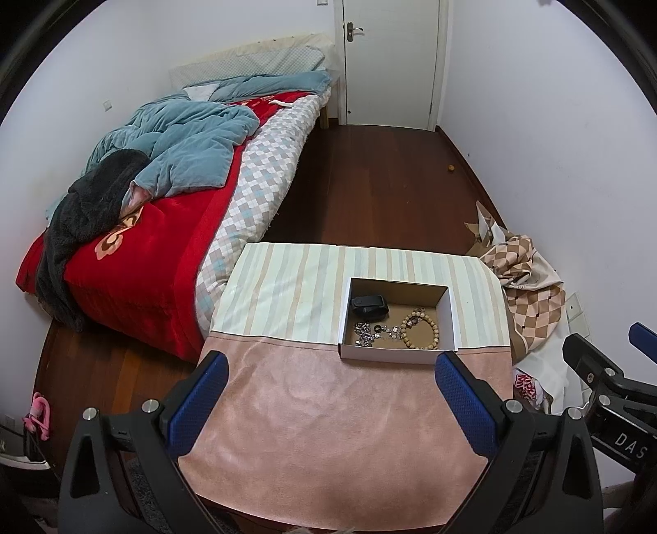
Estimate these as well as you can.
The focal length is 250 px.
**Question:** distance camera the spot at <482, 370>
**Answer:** Its depth is about 14.3 in.

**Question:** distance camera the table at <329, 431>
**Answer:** Its depth is about 12.9 in.

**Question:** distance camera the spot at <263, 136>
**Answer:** Its depth is about 32.9 in.

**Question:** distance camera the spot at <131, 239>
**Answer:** Its depth is about 20.5 in.

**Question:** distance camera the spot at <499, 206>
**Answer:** Its depth is about 44.3 in.

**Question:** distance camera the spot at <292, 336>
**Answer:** Its depth is about 16.7 in.

